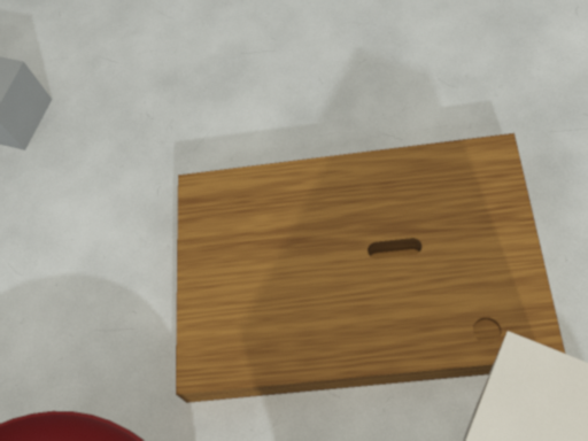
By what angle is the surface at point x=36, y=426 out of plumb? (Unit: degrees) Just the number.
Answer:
9
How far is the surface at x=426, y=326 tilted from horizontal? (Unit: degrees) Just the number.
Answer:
0
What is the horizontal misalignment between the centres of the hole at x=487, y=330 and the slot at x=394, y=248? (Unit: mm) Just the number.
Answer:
51
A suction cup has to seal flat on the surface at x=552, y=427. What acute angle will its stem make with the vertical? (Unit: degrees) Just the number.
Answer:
0
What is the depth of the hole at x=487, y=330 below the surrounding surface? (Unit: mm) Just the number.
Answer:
3
